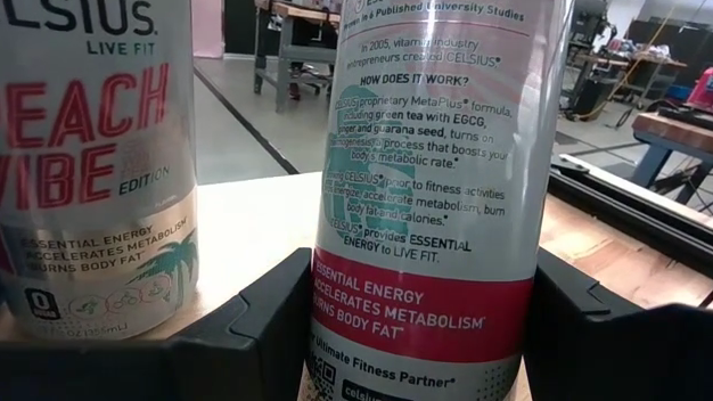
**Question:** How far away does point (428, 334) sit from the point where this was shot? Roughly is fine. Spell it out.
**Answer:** seven centimetres

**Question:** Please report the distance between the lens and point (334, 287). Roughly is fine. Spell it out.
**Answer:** eight centimetres

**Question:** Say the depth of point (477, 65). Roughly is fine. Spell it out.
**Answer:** seven centimetres

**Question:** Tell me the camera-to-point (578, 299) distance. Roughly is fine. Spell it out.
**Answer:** seven centimetres

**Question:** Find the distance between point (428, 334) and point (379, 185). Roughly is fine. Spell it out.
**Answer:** three centimetres

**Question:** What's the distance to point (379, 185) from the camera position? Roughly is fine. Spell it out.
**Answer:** seven centimetres

